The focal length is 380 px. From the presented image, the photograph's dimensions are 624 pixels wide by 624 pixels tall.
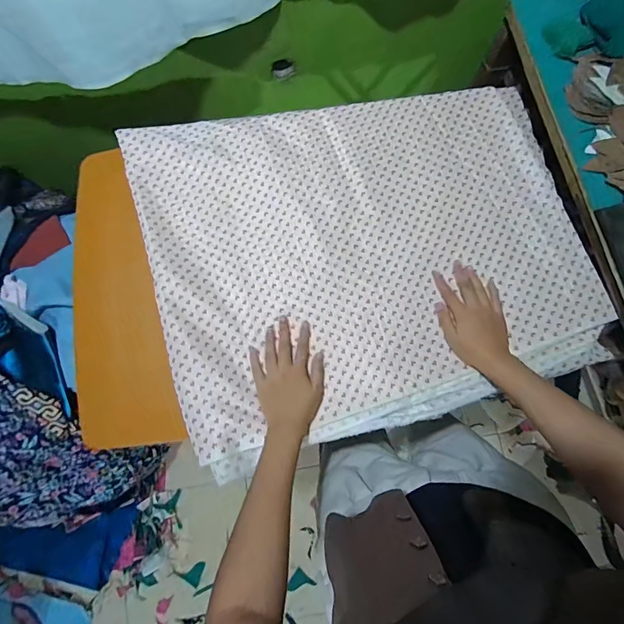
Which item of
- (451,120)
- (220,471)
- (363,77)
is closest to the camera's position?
(220,471)

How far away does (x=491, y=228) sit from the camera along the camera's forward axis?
0.553 metres

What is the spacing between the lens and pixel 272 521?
16.35 inches

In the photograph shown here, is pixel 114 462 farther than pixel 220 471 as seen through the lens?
Yes

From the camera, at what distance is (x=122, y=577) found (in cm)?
119.8

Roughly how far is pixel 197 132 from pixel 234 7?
0.331 m

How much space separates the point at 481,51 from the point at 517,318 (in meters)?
0.755

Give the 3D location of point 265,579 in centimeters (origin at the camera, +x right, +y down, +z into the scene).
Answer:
(-4.1, 24.1, 37.2)

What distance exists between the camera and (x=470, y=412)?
1162 millimetres

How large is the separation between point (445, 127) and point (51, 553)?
1.531 metres

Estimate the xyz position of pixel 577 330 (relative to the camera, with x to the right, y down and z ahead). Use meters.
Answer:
(0.379, 0.024, 0.524)

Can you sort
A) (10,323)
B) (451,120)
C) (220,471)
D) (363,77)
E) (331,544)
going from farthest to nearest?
(363,77) > (10,323) > (451,120) > (220,471) > (331,544)

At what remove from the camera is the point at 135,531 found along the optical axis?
120.1 centimetres

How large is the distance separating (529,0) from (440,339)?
0.714 meters

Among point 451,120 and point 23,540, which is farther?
point 23,540

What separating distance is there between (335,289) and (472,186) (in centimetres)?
27.2

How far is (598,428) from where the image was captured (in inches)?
14.54

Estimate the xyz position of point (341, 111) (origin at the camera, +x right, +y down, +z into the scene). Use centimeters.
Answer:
(5.0, -33.6, 59.5)

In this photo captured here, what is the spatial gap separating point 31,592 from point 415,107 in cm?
162.8

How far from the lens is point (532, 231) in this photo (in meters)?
0.543

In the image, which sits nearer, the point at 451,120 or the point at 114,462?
the point at 451,120

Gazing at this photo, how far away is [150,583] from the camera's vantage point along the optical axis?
1207 mm

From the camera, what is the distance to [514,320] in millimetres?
537
